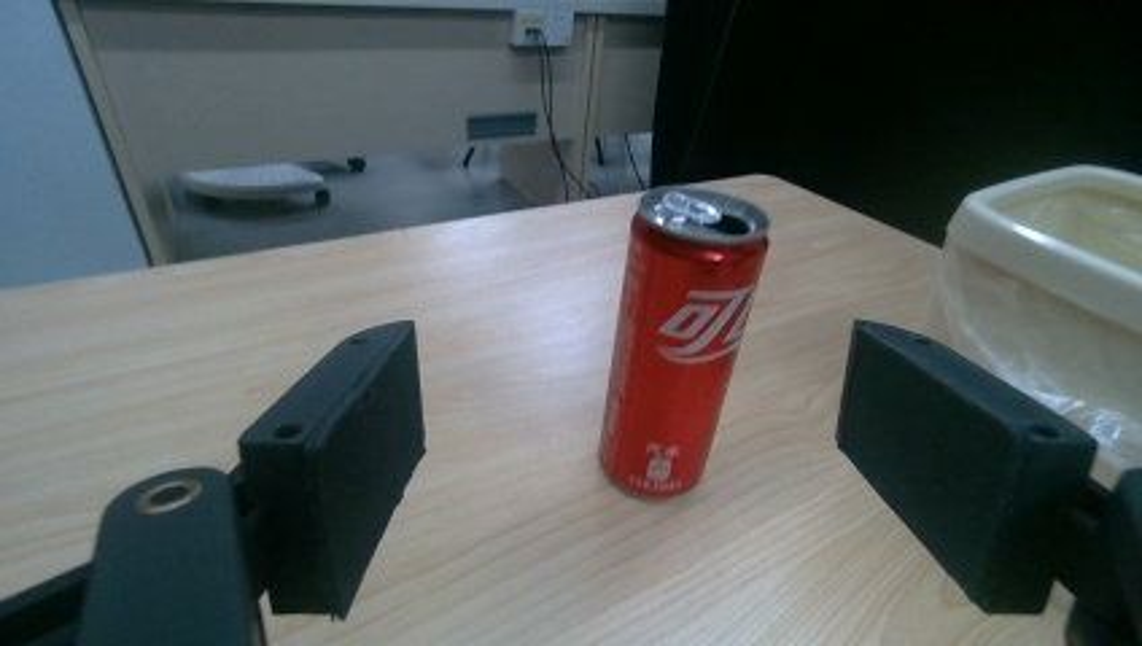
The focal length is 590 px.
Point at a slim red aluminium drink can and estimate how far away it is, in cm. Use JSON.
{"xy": [680, 353], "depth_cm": 24.2}
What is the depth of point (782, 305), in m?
0.47
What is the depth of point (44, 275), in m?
1.27
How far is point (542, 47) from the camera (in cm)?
158.4
